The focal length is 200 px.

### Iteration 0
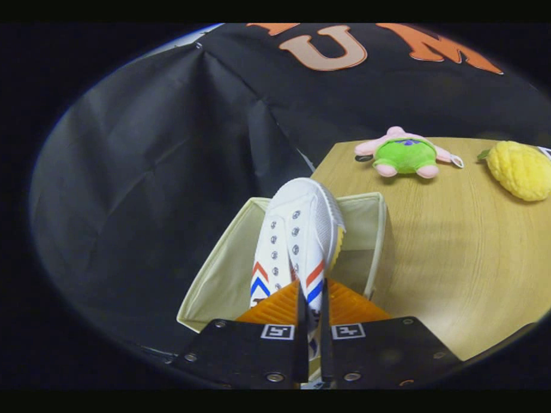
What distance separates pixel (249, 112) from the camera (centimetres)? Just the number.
71.2

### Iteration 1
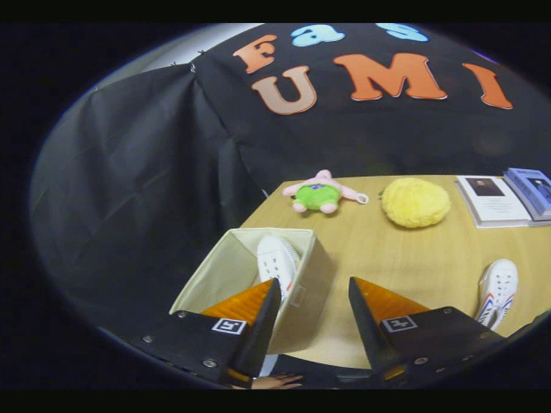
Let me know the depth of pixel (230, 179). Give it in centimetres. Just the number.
89.6
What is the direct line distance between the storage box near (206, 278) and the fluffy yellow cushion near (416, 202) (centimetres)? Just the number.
45.3
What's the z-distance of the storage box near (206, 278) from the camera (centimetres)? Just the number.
32.7
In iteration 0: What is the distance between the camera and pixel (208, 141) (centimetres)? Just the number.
66.0
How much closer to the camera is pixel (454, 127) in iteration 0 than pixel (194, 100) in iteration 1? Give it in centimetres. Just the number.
33.8
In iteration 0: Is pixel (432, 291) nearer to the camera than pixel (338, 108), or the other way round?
pixel (432, 291)
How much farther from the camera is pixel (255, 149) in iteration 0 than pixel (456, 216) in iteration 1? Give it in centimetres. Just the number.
45.7
